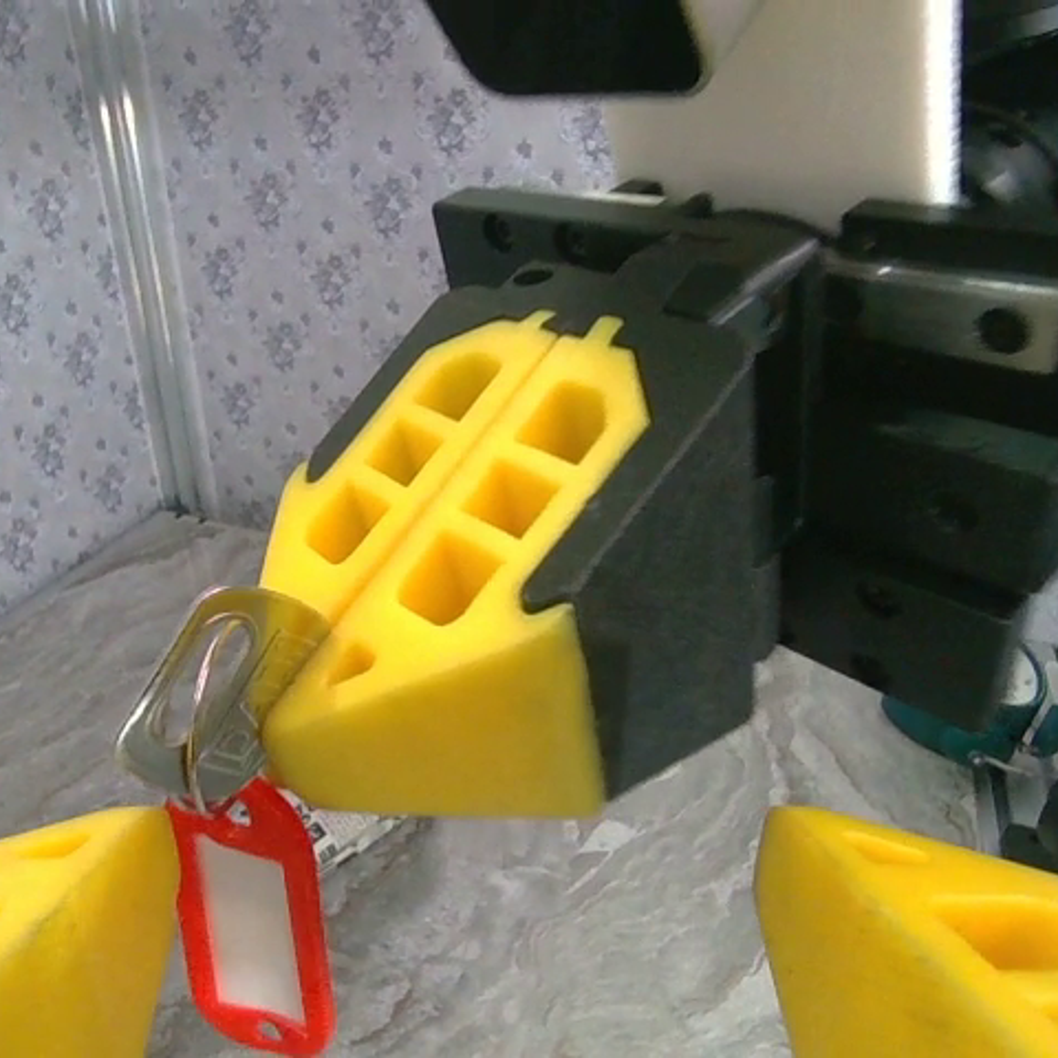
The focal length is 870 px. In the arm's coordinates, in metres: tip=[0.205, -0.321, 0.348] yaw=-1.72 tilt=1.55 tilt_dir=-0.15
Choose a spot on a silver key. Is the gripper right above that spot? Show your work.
Silver key: at (234, 748)
Spot straight below the gripper: below the picture
Gap right in the picture ~ -0.025 m
Gap up in the picture ~ 0.007 m
Picture right, in the arm's axes = (cos(yaw), sin(yaw)) = (cos(-1.72), sin(-1.72)) = (-0.149, -0.989)
Picture up, in the arm's axes = (-sin(yaw), cos(yaw)) = (0.989, -0.149)
Move = gap right * picture right + gap up * picture up = -0.025 * (-0.149, -0.989) + 0.007 * (0.989, -0.149) = (0.011, 0.024) m
Goal = tip + move = (0.205, -0.321) + (0.011, 0.024) = (0.216, -0.297) m
Length of the move = sqrt(0.011**2 + 0.024**2) = 0.026 m
Lined up (within 0.02 m)? 0.026 >= 0.02, so no
